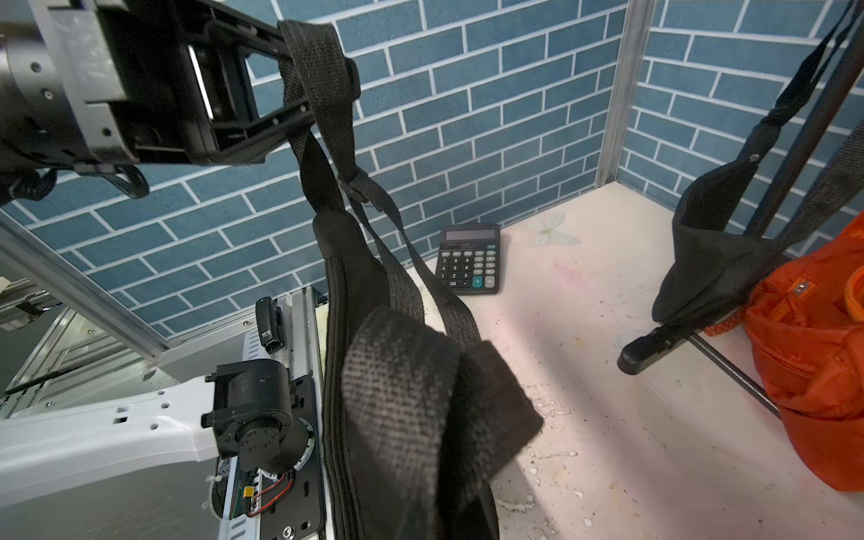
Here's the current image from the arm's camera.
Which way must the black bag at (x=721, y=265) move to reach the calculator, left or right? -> Left.
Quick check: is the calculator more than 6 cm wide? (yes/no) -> Yes.
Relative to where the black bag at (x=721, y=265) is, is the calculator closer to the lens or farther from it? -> Farther.
